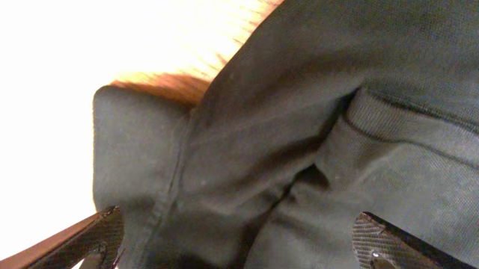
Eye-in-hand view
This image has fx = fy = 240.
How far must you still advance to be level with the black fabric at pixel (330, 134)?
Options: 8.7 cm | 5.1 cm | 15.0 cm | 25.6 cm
5.1 cm
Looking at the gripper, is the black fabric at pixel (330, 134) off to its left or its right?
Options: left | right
right
